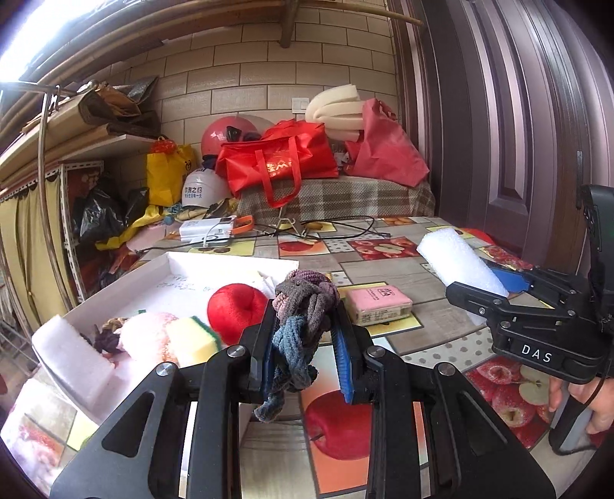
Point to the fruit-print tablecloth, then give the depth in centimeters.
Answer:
[402, 269], 40.2 centimeters

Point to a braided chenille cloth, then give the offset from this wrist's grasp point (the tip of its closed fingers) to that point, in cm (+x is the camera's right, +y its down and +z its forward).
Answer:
(303, 307), offset (0.0, -1.2, -3.6)

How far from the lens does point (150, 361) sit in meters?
0.159

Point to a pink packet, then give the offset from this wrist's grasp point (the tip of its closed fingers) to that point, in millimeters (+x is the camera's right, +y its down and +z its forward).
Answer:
(377, 303), offset (84, 25, 126)

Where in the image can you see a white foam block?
[71, 351]

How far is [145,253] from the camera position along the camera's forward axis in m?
0.459

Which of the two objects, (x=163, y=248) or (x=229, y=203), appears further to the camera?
(x=229, y=203)

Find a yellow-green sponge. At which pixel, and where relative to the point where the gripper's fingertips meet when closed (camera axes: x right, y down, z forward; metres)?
[192, 340], offset (-0.083, 0.031, 0.023)

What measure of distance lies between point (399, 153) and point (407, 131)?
29.9 centimetres

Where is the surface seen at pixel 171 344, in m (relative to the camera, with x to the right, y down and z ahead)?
(-0.108, 0.076, 0.160)

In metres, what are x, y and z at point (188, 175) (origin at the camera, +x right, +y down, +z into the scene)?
(-0.459, -0.300, 0.824)

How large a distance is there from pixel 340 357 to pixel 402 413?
0.120 ft

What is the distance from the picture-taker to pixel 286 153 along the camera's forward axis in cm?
72.3

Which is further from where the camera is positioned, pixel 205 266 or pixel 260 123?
pixel 260 123

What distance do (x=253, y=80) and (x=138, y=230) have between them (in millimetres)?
854

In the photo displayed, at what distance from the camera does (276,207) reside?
0.781 m

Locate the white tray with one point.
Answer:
(230,263)

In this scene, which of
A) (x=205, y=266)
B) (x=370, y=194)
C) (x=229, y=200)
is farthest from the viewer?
(x=229, y=200)

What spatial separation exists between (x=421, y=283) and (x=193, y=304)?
1.142 ft

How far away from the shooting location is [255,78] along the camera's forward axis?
2.925ft

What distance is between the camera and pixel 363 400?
65mm

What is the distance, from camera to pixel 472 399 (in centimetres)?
4.8

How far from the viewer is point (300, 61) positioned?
2.907ft
